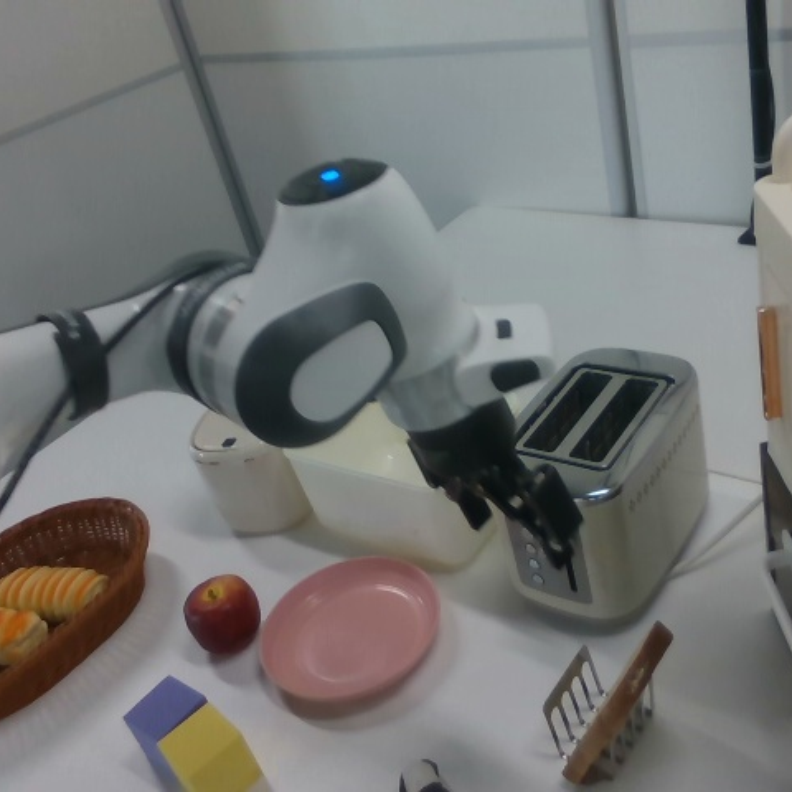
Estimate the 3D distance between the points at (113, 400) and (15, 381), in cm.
7.4
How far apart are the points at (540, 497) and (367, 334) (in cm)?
19.4
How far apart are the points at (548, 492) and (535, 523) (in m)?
0.041
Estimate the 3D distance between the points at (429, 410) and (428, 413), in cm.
0.3
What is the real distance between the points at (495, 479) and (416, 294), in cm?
17.5
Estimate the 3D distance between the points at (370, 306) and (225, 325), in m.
0.086
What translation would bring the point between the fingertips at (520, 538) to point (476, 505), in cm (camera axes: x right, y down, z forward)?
-3.5, -2.4, 2.1
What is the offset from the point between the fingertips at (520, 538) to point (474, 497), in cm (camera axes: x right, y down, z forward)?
-3.7, -3.2, 1.7
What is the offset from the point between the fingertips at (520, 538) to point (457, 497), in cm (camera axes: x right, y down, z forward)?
-5.0, -3.2, 1.0
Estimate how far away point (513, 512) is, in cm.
73.5
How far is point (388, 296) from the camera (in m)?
0.605
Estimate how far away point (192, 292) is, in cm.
62.9
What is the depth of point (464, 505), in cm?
81.8
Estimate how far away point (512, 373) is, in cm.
66.0
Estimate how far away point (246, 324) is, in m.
0.573
